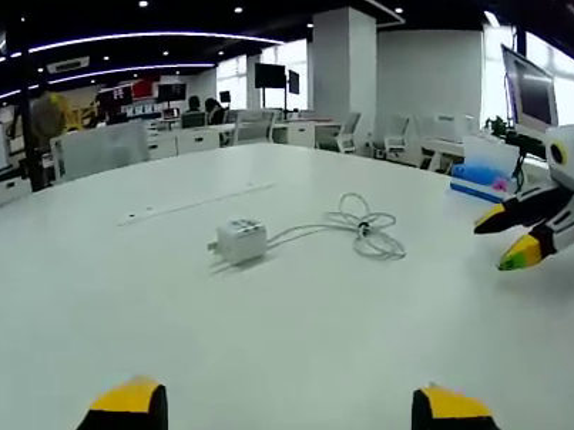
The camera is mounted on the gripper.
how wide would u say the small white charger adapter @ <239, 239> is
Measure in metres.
I'd say 0.054 m.

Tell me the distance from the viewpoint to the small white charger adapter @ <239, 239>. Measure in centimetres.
It's 29.3 cm away.

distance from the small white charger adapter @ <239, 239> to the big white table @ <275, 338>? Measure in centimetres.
That's roughly 11.7 cm.

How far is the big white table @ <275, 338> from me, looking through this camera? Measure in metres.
0.208 m or so.

